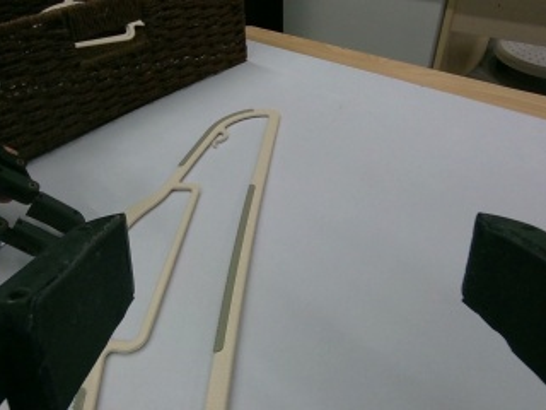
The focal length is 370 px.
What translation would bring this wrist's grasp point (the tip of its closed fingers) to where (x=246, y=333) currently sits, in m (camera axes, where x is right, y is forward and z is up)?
(-0.022, 0.111, -0.071)

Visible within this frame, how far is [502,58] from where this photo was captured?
166.3 centimetres

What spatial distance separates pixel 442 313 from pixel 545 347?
162 mm

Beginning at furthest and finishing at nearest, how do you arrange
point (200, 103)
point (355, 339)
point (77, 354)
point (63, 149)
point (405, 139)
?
point (200, 103) > point (63, 149) > point (405, 139) > point (355, 339) > point (77, 354)

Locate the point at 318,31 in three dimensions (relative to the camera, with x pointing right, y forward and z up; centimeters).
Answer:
(19.6, 161.2, 75.3)

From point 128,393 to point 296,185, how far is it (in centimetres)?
19.7

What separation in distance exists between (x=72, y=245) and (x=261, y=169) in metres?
0.268

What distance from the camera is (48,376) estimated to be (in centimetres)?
6.0

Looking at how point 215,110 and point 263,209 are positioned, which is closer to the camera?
point 263,209

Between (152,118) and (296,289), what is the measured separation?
0.282 m

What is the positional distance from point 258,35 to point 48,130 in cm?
40.5

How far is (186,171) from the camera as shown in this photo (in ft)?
1.122

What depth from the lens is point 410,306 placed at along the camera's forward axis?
0.231 meters

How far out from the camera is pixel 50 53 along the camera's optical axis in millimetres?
342

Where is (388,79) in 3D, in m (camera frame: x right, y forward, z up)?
(0.140, 0.454, 0.153)

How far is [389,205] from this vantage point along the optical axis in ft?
0.972

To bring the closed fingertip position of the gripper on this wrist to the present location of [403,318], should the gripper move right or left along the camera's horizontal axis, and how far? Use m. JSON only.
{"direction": "right", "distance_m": 0.073}

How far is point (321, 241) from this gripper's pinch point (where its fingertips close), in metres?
0.165

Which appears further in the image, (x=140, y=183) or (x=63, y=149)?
(x=63, y=149)

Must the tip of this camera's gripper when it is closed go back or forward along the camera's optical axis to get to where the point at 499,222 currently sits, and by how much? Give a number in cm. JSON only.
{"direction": "back", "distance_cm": 2.5}

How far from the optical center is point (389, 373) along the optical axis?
20.2 centimetres

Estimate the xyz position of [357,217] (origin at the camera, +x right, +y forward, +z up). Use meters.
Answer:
(0.065, 0.289, -0.010)

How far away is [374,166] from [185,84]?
27.1 centimetres

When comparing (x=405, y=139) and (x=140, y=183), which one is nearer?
(x=140, y=183)

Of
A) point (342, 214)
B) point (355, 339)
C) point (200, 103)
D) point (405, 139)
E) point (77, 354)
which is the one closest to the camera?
point (77, 354)

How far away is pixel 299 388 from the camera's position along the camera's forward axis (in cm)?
19.8

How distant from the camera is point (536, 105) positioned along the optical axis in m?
0.427
